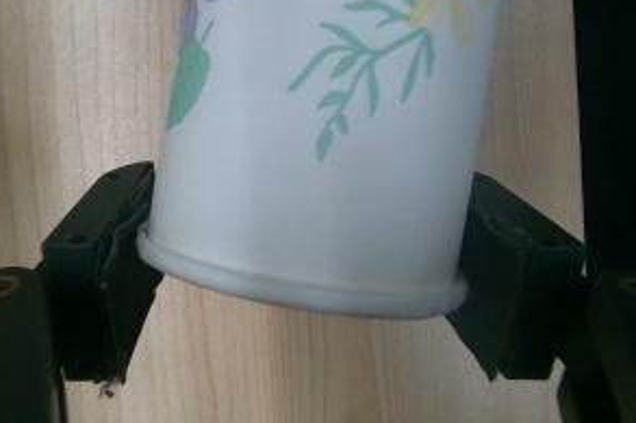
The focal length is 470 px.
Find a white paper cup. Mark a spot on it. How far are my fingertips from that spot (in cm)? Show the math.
Where the fingertips would meet: pixel (304, 212), depth ≈ 11.2 cm
White paper cup: pixel (318, 157), depth ≈ 6.0 cm
Forward = object depth − fingertip depth = 6.0 − 11.2 = -5.2 cm
Right of the fingertips ≈ -0.3 cm
Down from the fingertips ≈ -0.8 cm
Total distance = √(forward² + right² + down²) = √((-5.2)² + (-0.3)² + (-0.8)²) = 5.3 cm
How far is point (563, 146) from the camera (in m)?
0.190
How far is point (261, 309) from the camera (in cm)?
19.0
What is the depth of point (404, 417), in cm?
19.0
